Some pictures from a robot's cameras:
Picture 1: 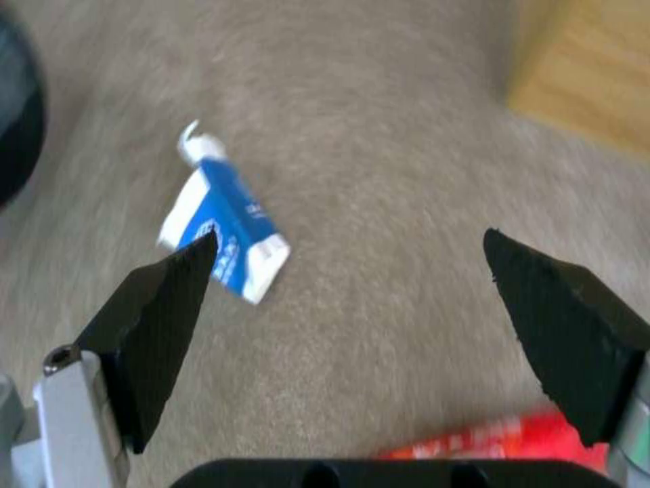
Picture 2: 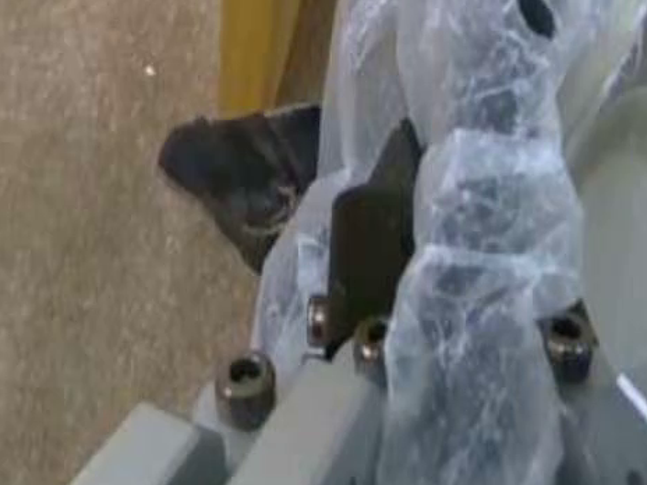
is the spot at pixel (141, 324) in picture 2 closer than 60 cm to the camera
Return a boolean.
true
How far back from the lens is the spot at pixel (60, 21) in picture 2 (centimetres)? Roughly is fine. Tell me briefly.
Somewhere near 42 cm.
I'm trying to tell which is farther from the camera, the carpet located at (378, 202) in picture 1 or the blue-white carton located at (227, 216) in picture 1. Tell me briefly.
the carpet
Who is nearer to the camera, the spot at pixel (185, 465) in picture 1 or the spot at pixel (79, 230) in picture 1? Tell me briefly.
Looks like the spot at pixel (185, 465) in picture 1.
